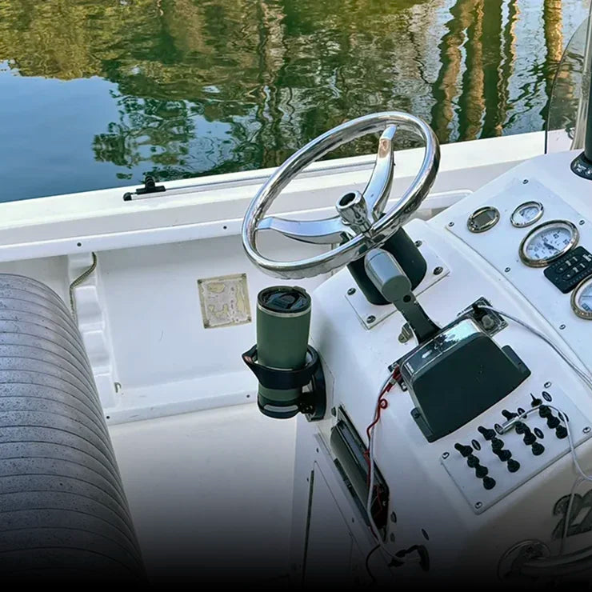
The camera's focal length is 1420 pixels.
Camera distance of the green tumbler? I need it in m.
Answer:
roughly 2.25 m
Please verify whether the lens is less than 1 m from the tumbler lid.
Answer:
no
Depth to the stainless steel steering wheel spoke at <309, 230>, please. I need it in m.
Answer:
roughly 2.18 m
From this vantage point, how far off is the throttle control lever? I need it in m.
Answer:
roughly 2.08 m
In this picture, how far from the camera is the boat steering wheel? I need it in m.
Answer:
roughly 2.06 m
depth from camera for point <488, 469>
I need it in m.
Answer:
roughly 1.99 m
Tell me the distance from the viewpoint to point <522, 502>. I need it in m.
Answer:
roughly 1.96 m
Estimate the camera's range to point <471, 410>. I need it in m.
Answer:
roughly 2.04 m
